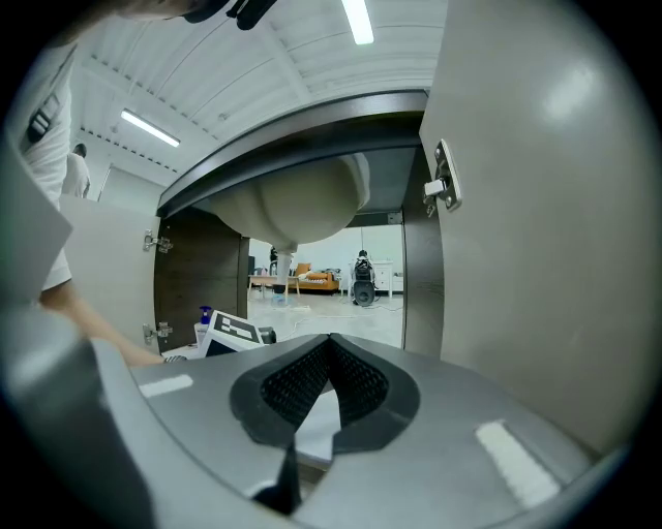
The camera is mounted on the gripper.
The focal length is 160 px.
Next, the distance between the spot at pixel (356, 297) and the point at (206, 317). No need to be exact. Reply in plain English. approx 2.3 meters
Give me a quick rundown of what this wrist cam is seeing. The gripper is pointed into an open cabinet with a pale rounded basin hanging from above and no back panel, so the room behind shows through. A person's arm reaches in on the left, near a pump bottle and a white item with a black-and-white marker. Further back there's an orange sofa and some white furniture on a pale floor.
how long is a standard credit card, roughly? About 8.6 cm along its long side.
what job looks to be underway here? Looks like someone is handling or placing items inside an open cabinet under a basin, with the gripper held at its opening.
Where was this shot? At an open under-basin cabinet in a bright, white-walled room with strip lights on the ceiling.
